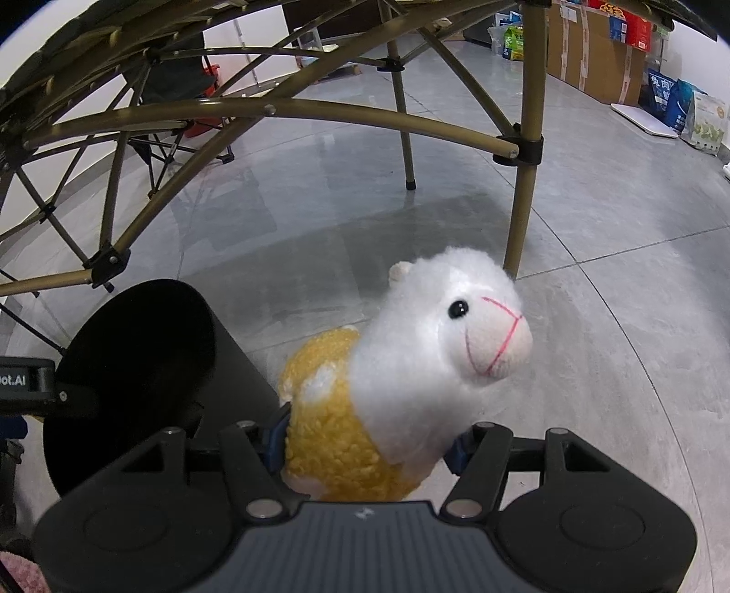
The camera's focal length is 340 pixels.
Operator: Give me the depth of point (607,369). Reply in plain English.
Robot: 43.2 centimetres or so.
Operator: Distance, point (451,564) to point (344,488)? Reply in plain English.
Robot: Roughly 6.4 centimetres in a straight line.
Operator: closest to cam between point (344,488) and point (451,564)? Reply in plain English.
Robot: It looks like point (451,564) is nearer.
